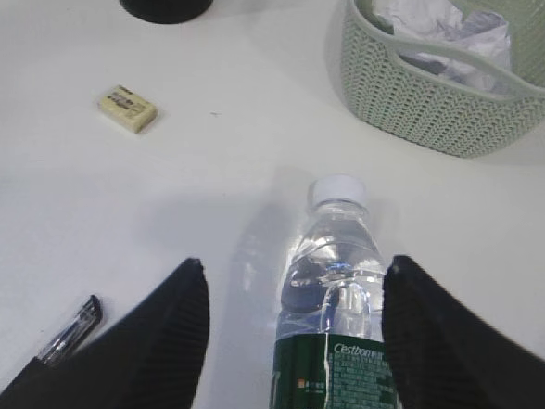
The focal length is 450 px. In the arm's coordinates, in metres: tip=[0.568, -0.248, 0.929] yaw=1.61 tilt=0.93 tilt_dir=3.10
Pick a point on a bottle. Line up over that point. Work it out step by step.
Bottle: pixel (335, 304)
Going straight down, the gripper lands at: (261, 349)
Offset right in the image ≈ 0.032 m
Offset up in the image ≈ 0.013 m
Image right, in the arm's axes = (cos(yaw), sin(yaw)) = (cos(1.61), sin(1.61)) = (-0.039, 0.999)
Image up, in the arm's axes = (-sin(yaw), cos(yaw)) = (-0.999, -0.039)
Move = offset right · image right + offset up · image up = 0.032 · (-0.039, 0.999) + 0.013 · (-0.999, -0.039) = (-0.014, 0.031) m
Goal = tip + move = (0.568, -0.248) + (-0.014, 0.031) = (0.554, -0.217) m
Length of the move = √((-0.014)² + 0.031²) = 0.034 m
Already lined up (within 0.02 m)? 0.034 ≥ 0.02, so no
